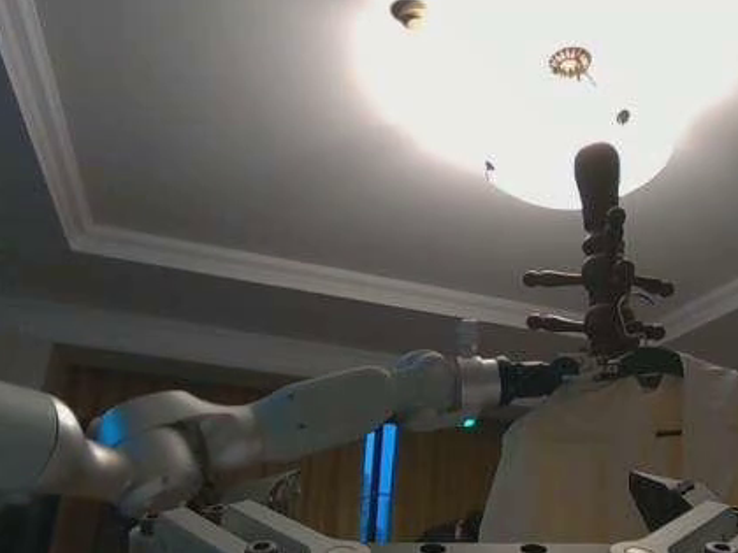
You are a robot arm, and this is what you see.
<question>how far between the spot at pixel column 318, row 7 and the stand at column 596, row 269
(a) 263 centimetres (b) 81 centimetres (c) 146 centimetres</question>
<answer>c</answer>
<question>how far between the spot at pixel column 364, row 469 and the spot at pixel column 445, row 285
(a) 41 centimetres (b) 88 centimetres (c) 19 centimetres (d) 193 centimetres</question>
<answer>d</answer>
<question>how far between the spot at pixel column 484, row 48 and the spot at pixel column 236, row 204
(a) 616 centimetres (b) 308 centimetres (c) 1230 centimetres (d) 154 centimetres</question>
<answer>d</answer>
<question>how far between the spot at pixel column 297, row 288 and the spot at pixel column 383, row 397
(a) 2506 centimetres (b) 1241 centimetres (c) 304 centimetres (d) 614 centimetres</question>
<answer>c</answer>
<question>i need the depth for the stand at column 596, row 269
(a) 230 centimetres (b) 112 centimetres</question>
<answer>b</answer>
<question>Tell me the distance from the camera to the spot at pixel column 364, row 469.
(a) 518 centimetres (b) 753 centimetres</question>
<answer>a</answer>
<question>How far is the spot at pixel column 297, row 288 from me, looking through this camera?
(a) 847 centimetres (b) 390 centimetres</question>
<answer>b</answer>
<question>What's the camera depth reading for the spot at pixel column 318, row 7?
(a) 221 centimetres (b) 689 centimetres (c) 125 centimetres (d) 390 centimetres</question>
<answer>a</answer>
